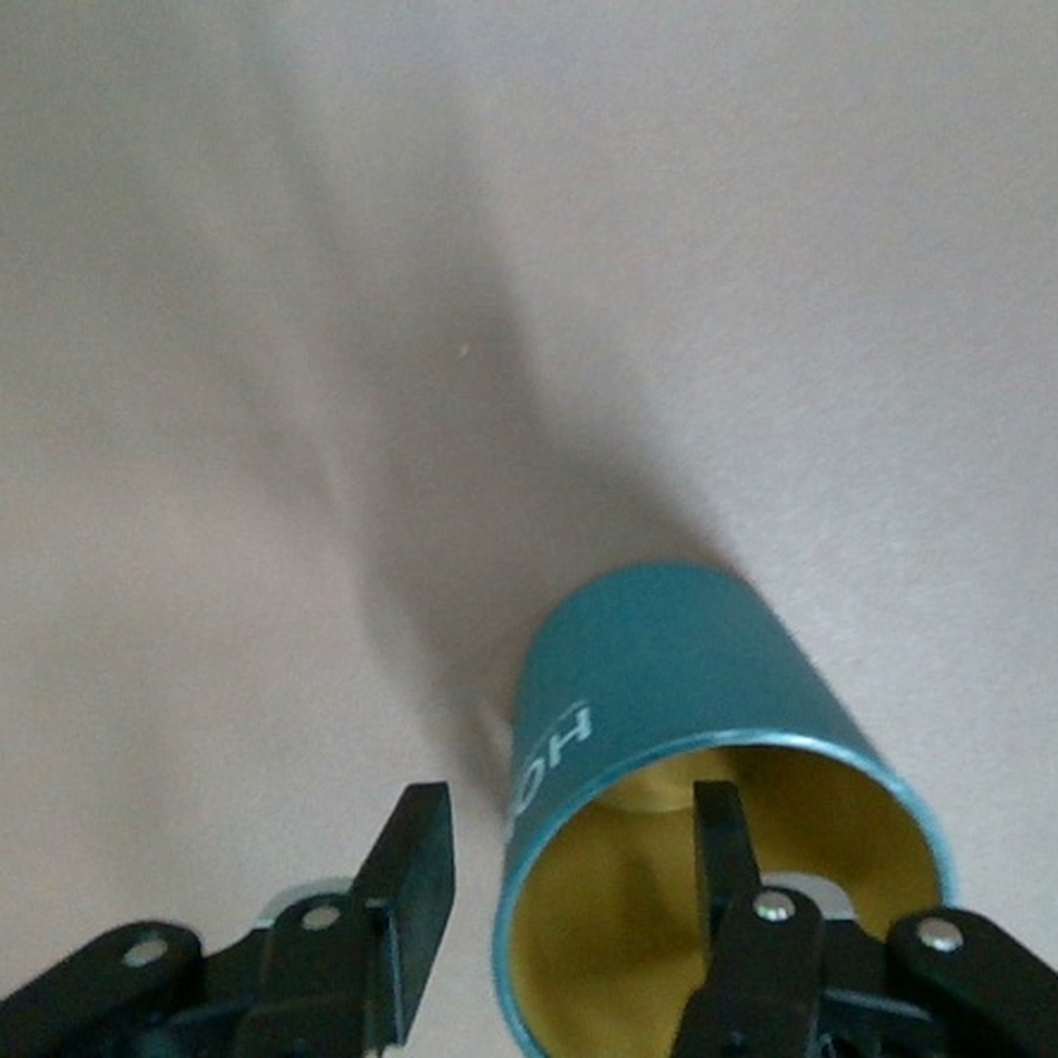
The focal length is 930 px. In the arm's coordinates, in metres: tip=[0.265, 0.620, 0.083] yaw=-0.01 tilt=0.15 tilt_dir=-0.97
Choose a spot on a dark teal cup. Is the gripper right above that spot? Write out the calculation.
Dark teal cup: at (667, 681)
Where the gripper would land: (561, 638)
Gap right in the image ≈ 0.018 m
Gap up in the image ≈ 0.021 m (measured parallel to the ground, though from here the point appears below the landing spot)
Image right, in the arm's axes = (cos(yaw), sin(yaw)) = (cos(-0.01), sin(-0.01)) = (1.000, -0.010)
Image up, in the arm's axes = (-sin(yaw), cos(yaw)) = (0.010, 1.000)
Move = gap right × image right + gap up × image up = 0.018 × (1.000, -0.010) + 0.021 × (0.010, 1.000) = (0.018, 0.021) m
New position = tip + move = (0.265, 0.620) + (0.018, 0.021) = (0.283, 0.641) m
Length of the move = √(0.018² + 0.021²) = 0.028 m
Lined up (within 0.02 m)? 0.028 ≥ 0.02, so no
